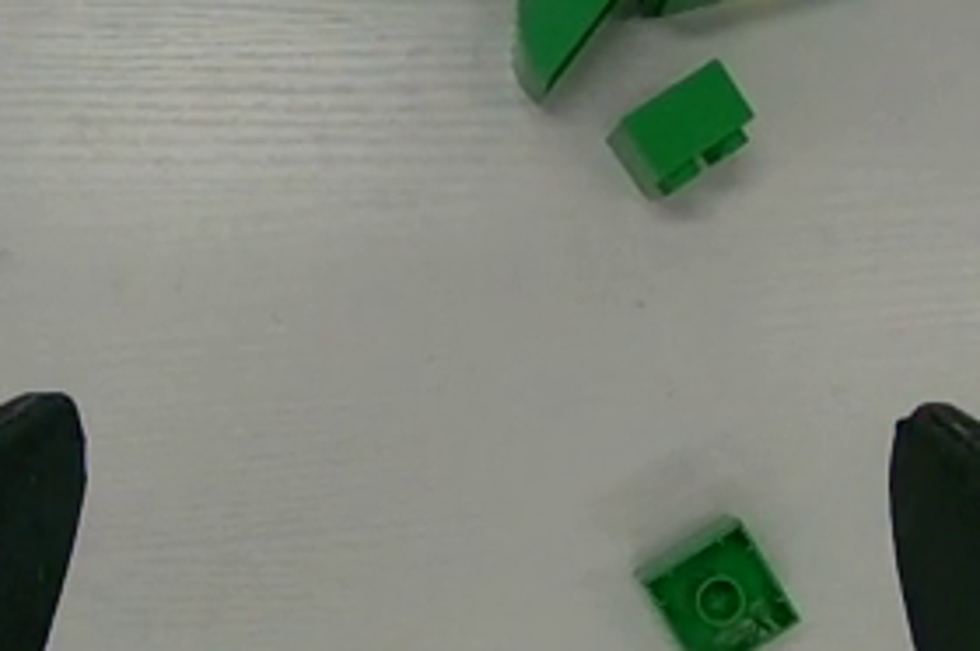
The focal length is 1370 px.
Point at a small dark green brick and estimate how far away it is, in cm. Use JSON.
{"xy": [715, 586], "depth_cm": 37.0}
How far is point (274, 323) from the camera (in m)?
0.380
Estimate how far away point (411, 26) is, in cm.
38.9
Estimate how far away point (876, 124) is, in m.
0.395
